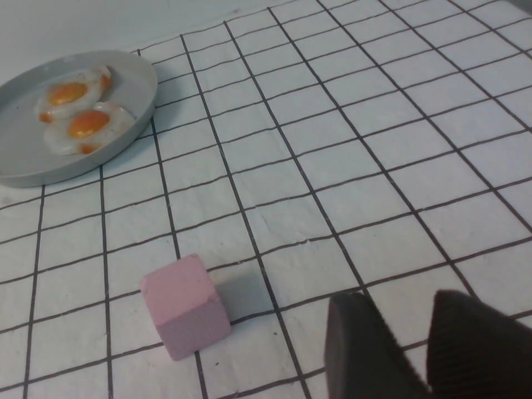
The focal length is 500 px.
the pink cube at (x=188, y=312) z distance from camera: 242 mm
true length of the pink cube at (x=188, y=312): 46 mm
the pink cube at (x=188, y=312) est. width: 33 mm
